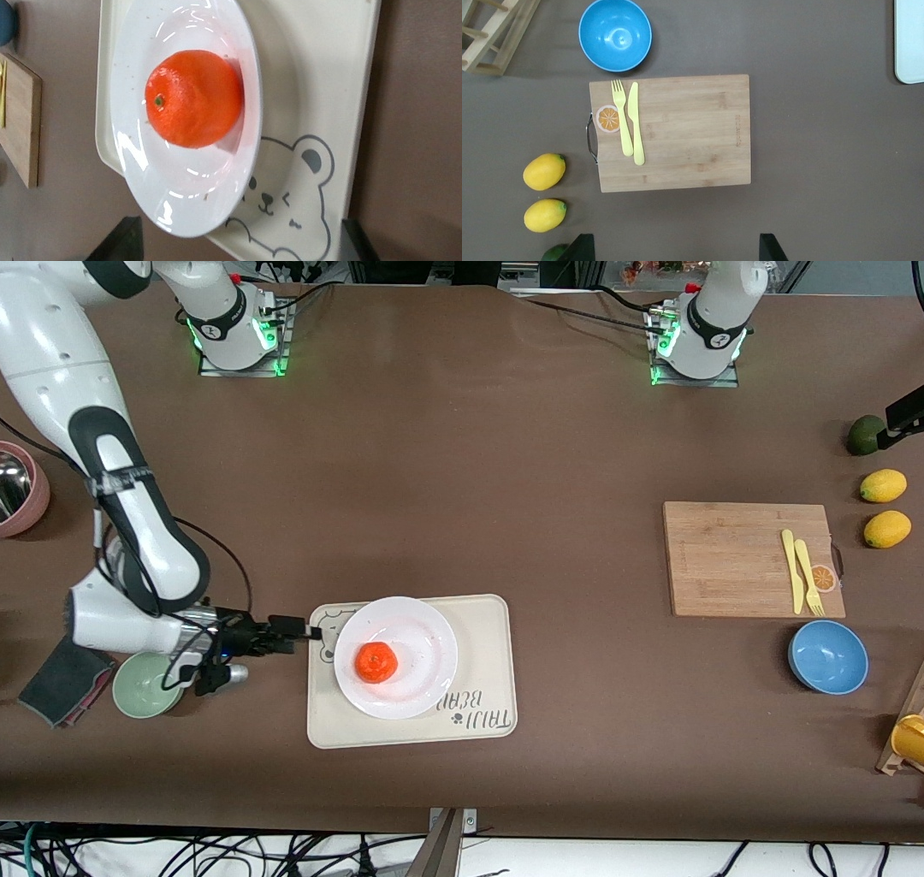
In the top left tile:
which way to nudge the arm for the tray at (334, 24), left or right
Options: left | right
right
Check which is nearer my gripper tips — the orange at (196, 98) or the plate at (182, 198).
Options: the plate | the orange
the orange
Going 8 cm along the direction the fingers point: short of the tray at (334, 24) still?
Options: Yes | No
No
